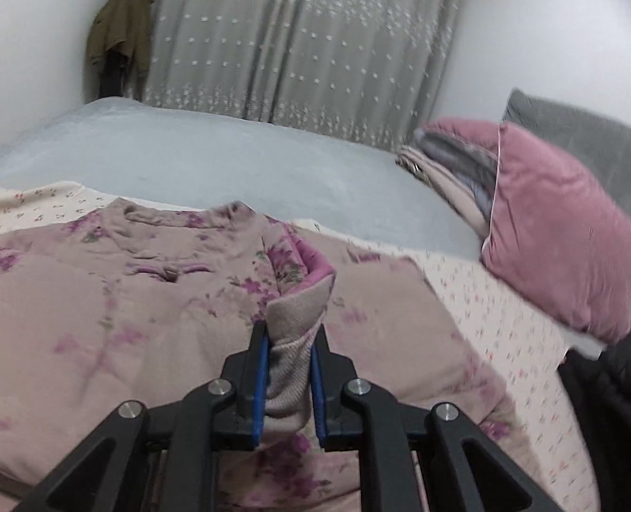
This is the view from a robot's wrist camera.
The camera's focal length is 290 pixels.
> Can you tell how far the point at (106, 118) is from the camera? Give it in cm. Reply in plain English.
The depth is 80.6 centimeters.
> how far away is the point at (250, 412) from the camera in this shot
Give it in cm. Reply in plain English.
Depth: 7.0 centimeters.
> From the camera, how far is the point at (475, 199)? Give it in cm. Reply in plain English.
It's about 77.7 centimeters away.
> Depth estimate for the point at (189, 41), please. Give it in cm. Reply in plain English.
It's 157.6 centimeters away.
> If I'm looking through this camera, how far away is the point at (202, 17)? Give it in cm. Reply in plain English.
Close to 148.0 centimeters.
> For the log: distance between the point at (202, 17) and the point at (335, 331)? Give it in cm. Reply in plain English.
Around 235.3 centimeters.
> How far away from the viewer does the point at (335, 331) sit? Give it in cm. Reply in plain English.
I'd estimate 21.8 centimeters.
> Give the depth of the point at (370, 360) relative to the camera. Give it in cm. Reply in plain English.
It's 20.0 centimeters away.
